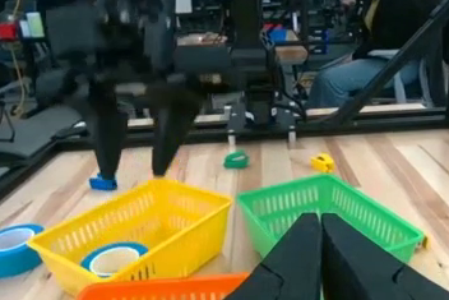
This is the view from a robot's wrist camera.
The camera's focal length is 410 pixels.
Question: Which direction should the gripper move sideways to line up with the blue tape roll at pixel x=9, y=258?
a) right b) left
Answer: b

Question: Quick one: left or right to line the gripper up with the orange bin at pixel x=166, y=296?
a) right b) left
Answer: b

